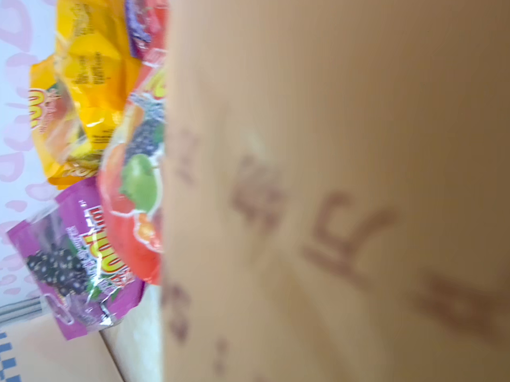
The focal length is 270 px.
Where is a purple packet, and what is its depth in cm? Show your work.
Location: (90, 287)
Edge pixels: (51, 207), (116, 322)
Span in pixels = √((116 − 51)² + (322 − 207)²) = 132 px
Physical span ≈ 11.9 cm
Depth = focal length × physical span / span in pixels = 270 × 11.9 / 132 = 24.3 cm
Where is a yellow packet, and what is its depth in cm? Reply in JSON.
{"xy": [98, 68], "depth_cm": 21.3}
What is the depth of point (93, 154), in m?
0.24
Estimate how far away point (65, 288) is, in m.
0.26
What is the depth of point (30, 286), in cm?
74.2
